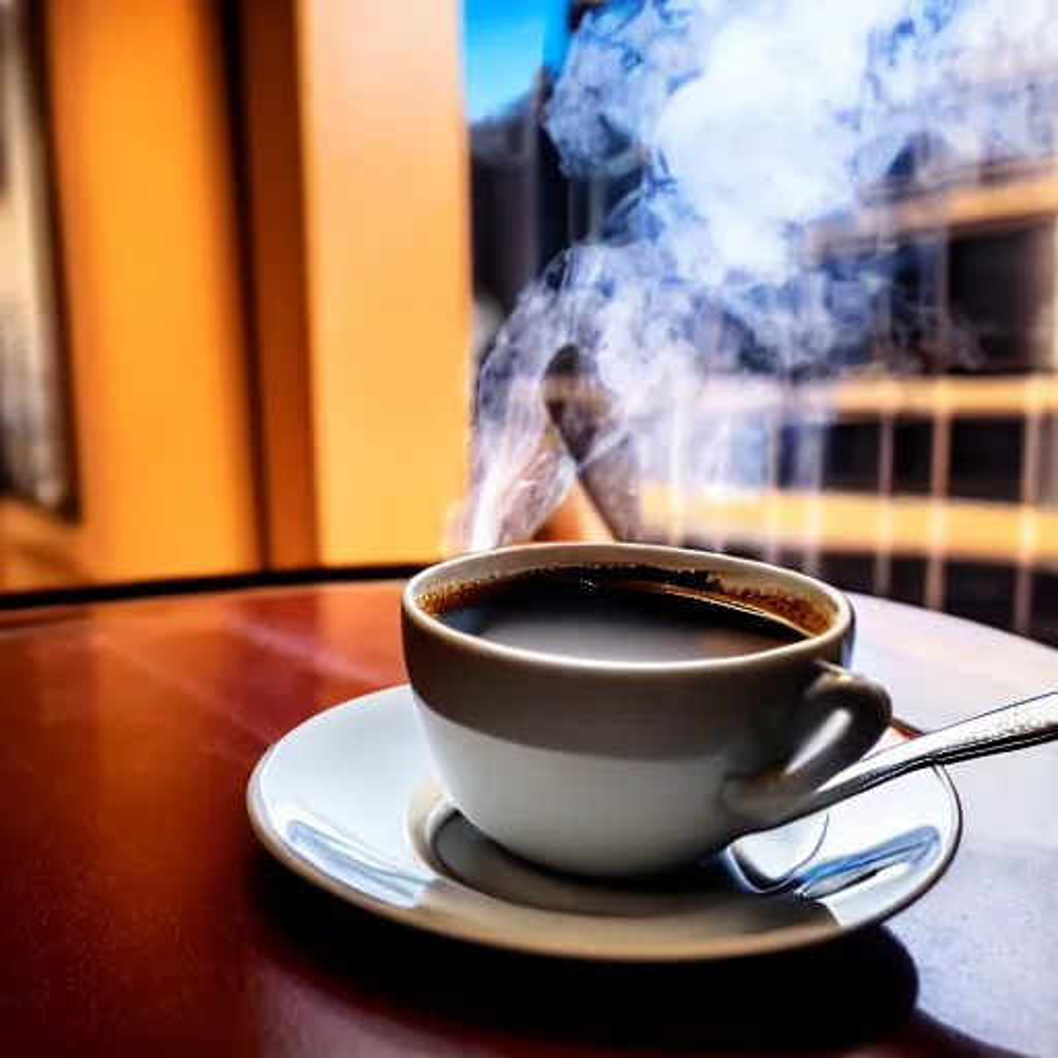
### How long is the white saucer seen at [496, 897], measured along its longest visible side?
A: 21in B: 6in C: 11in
B: 6in

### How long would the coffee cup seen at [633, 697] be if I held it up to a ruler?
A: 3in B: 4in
B: 4in

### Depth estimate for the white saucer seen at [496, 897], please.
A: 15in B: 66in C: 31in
A: 15in

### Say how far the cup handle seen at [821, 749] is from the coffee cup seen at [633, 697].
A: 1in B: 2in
B: 2in

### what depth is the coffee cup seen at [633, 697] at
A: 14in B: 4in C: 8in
A: 14in

